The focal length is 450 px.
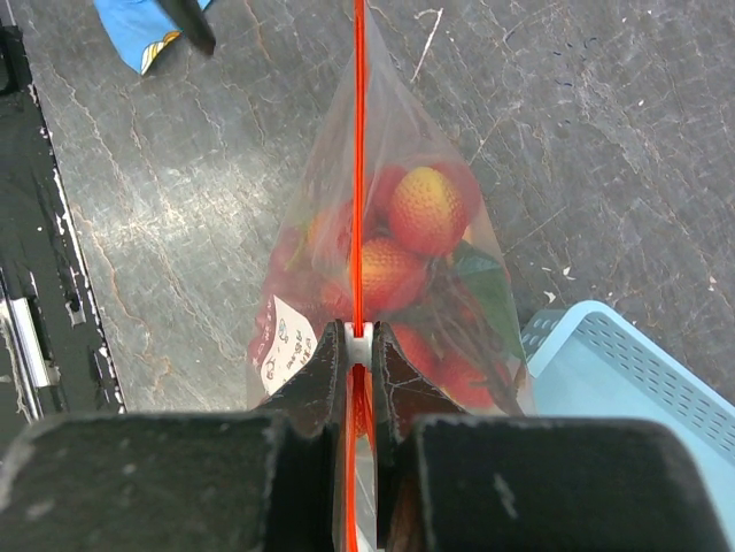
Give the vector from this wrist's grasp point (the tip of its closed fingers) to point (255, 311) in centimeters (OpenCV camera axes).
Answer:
(-8.6, 0.9, 20.2)

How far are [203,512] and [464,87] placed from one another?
38.9 centimetres

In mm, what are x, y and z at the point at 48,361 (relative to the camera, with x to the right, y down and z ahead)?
(-244, 64, 340)

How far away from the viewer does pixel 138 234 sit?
34.8cm

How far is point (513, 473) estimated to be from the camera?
3.2 centimetres

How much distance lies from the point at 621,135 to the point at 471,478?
0.42 m

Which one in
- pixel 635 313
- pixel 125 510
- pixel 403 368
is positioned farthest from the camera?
pixel 635 313

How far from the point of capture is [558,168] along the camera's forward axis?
14.57 inches

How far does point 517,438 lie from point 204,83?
0.39 meters

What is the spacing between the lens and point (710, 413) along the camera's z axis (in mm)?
306

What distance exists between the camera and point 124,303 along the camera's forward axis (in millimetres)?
346

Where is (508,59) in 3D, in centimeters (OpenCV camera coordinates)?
(11.7, -18.1, 37.0)

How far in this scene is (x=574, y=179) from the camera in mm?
371

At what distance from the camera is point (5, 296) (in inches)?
13.30

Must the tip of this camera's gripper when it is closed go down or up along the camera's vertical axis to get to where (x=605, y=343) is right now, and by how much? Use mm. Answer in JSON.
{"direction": "down", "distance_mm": 31}

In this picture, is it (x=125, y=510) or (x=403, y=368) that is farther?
(x=403, y=368)

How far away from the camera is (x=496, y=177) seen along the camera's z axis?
36.7cm

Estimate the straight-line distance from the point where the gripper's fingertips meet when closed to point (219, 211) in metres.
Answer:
0.24

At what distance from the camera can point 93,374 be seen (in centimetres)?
34.3

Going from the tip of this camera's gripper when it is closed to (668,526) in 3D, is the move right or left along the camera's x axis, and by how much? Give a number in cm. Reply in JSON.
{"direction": "right", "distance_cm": 2.2}

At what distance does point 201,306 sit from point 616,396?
0.34 metres

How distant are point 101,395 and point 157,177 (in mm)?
174

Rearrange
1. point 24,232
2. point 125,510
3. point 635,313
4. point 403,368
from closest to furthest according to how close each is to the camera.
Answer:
point 125,510 < point 403,368 < point 24,232 < point 635,313

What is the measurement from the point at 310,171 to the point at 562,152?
20.8 centimetres

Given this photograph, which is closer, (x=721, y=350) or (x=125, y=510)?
(x=125, y=510)

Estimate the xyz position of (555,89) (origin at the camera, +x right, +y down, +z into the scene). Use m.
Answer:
(0.157, -0.157, 0.372)
